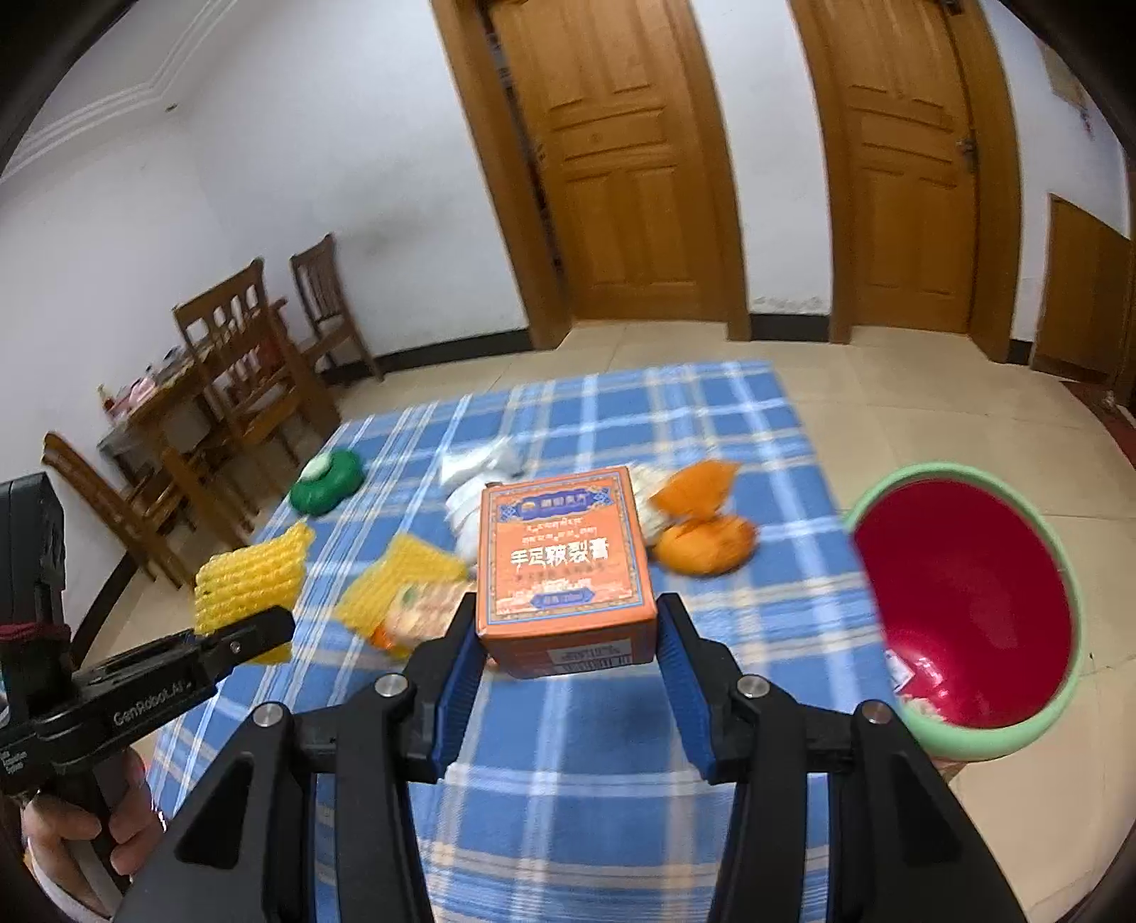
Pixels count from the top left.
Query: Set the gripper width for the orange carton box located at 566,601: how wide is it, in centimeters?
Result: My estimate is 4.3cm.
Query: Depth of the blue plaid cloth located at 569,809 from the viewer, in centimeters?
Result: I'd say 16.9cm.
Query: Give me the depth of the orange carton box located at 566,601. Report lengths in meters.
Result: About 0.101m.
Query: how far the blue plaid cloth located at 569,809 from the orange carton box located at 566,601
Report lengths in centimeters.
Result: Best guess: 14.2cm.
